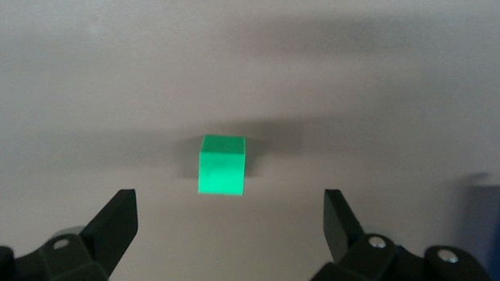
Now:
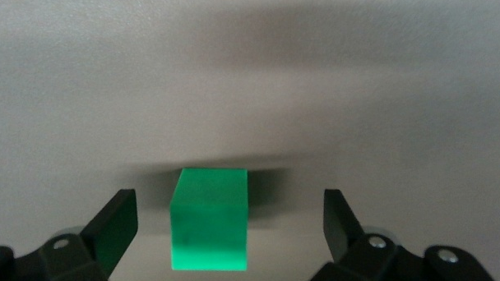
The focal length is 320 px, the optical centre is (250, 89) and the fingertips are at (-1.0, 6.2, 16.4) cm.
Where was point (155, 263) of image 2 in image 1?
[183, 190]
